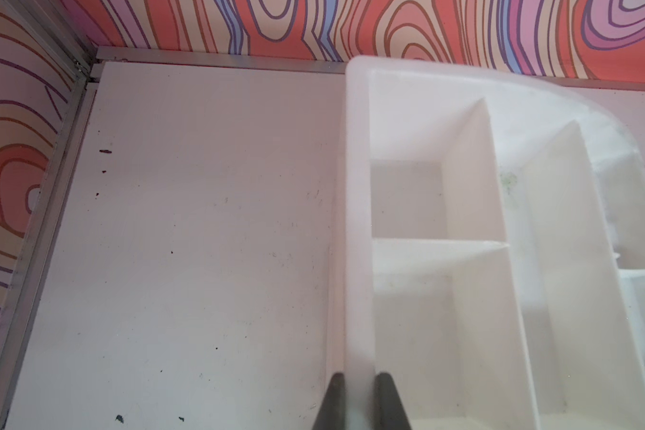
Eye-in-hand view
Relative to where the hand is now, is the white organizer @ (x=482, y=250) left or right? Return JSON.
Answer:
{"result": "right"}
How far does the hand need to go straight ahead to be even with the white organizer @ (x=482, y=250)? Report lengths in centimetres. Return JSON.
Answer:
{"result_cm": 6.7}
